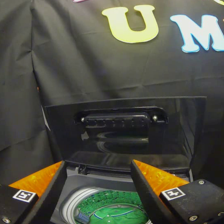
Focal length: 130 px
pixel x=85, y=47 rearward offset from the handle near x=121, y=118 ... 0.390 m
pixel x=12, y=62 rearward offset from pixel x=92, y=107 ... 0.243 m
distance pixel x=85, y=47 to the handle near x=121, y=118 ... 0.604 m
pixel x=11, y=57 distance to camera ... 0.526 m
